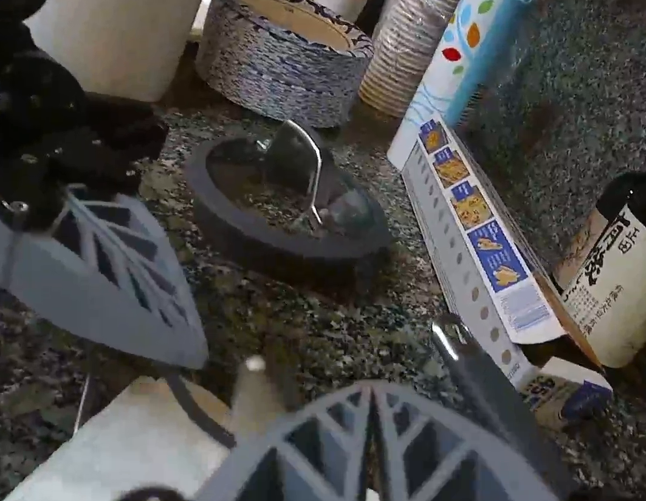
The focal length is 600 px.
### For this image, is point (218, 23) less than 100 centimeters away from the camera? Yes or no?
Yes

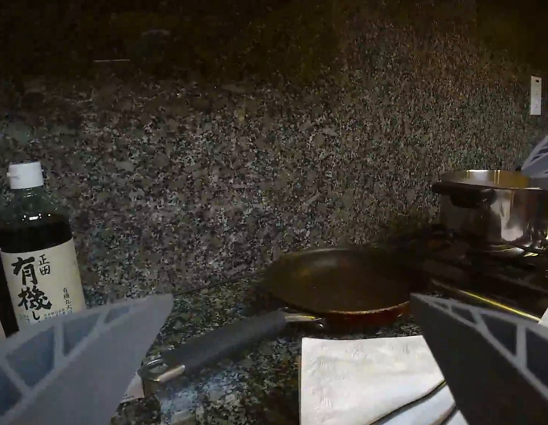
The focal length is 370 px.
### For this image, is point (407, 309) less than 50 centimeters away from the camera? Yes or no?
Yes

